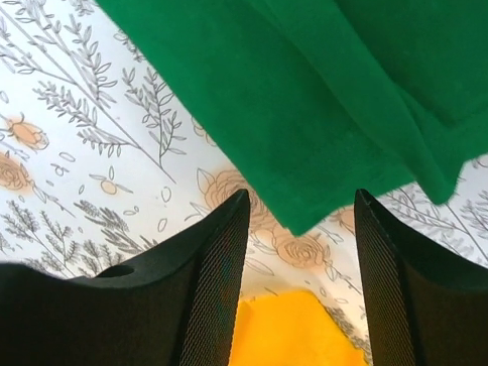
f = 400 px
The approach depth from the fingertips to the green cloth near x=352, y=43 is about 27 mm.
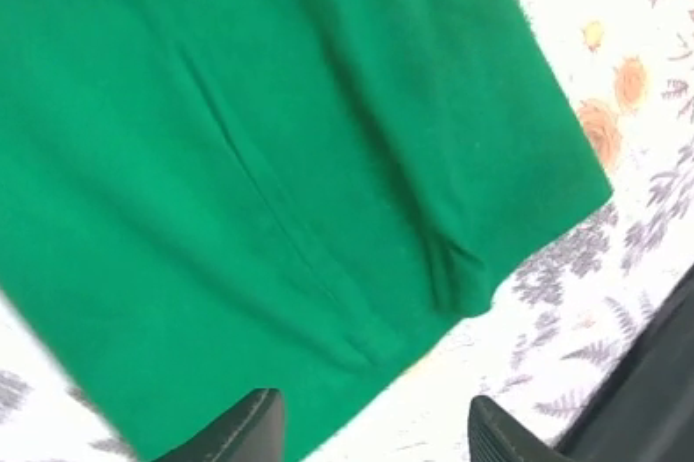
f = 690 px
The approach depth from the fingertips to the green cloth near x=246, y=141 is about 131 mm.
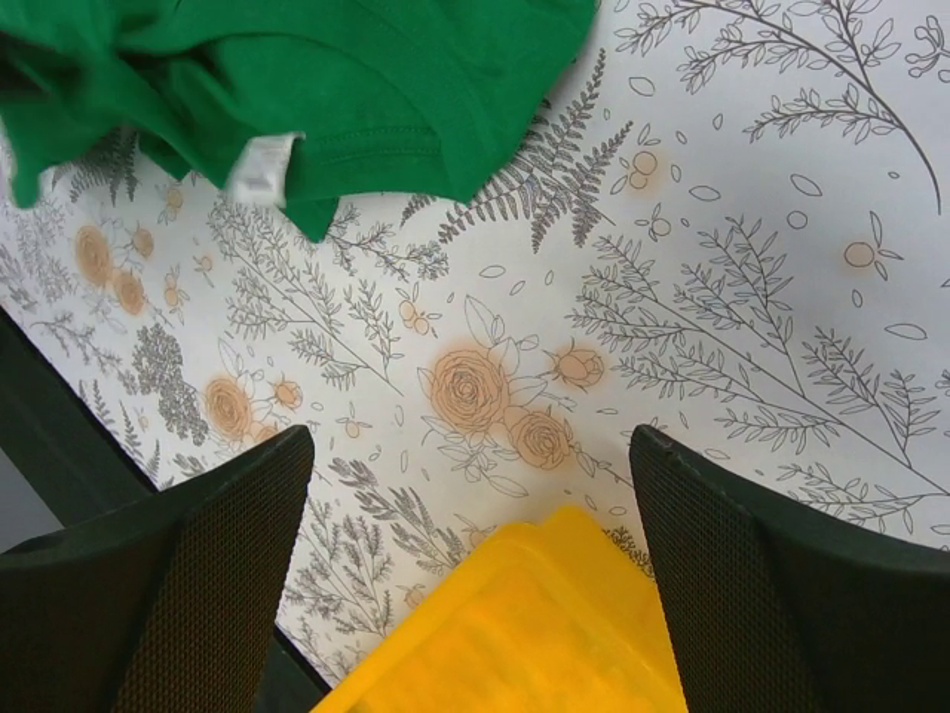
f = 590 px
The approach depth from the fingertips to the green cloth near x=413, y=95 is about 151 mm.
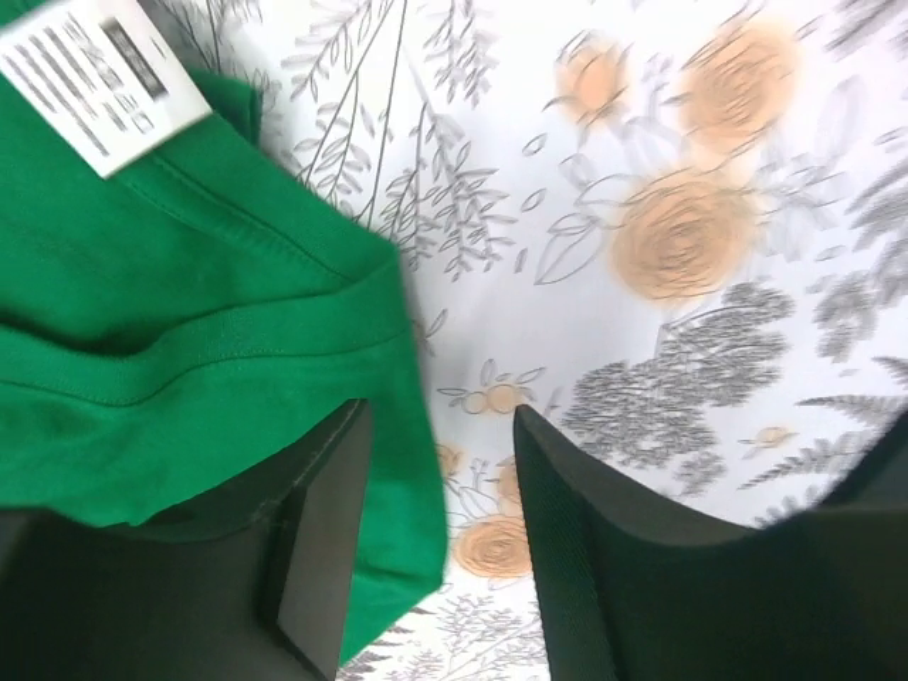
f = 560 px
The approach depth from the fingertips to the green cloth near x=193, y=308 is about 26 mm.
